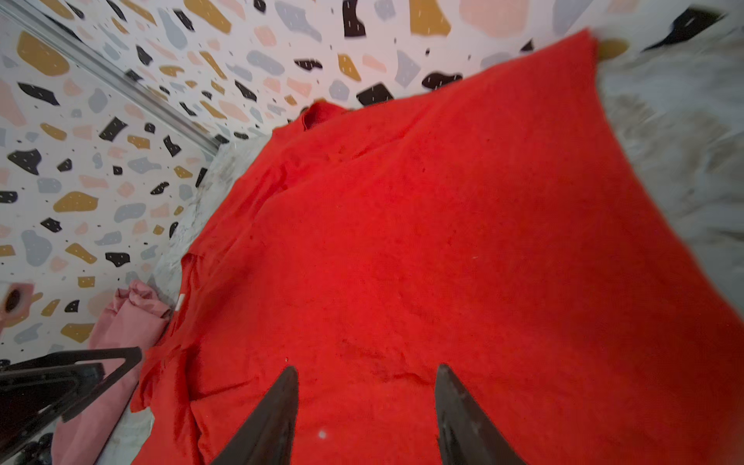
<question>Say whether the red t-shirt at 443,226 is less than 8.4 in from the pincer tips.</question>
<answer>Yes.</answer>
